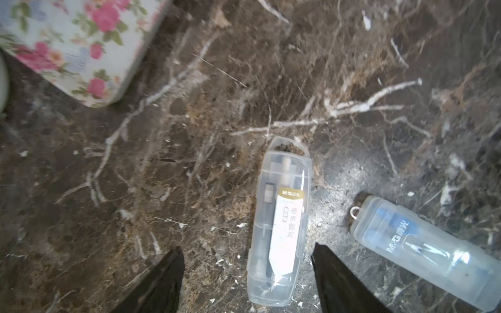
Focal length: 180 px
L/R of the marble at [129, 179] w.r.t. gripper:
left
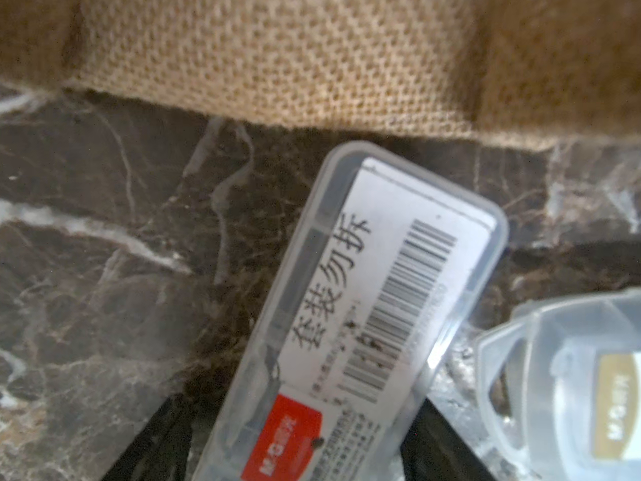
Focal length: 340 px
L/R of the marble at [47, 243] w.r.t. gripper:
left
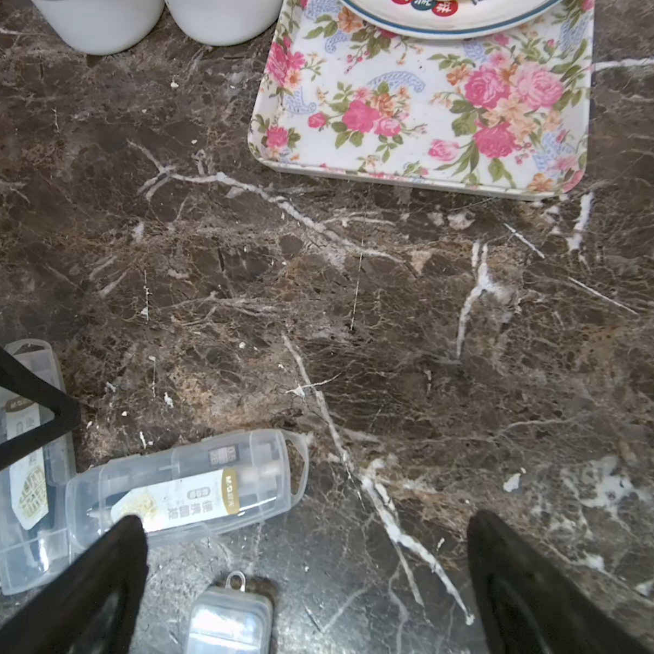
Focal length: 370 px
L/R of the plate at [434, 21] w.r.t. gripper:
right
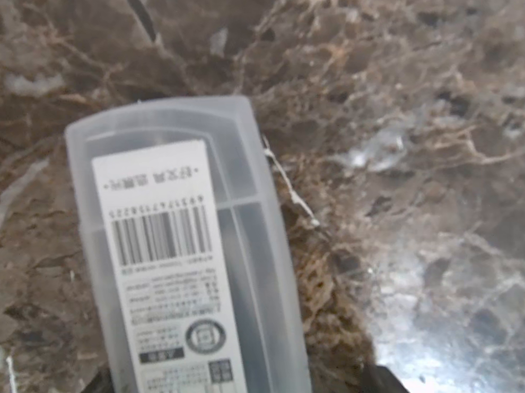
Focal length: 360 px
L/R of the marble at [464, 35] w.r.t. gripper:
right
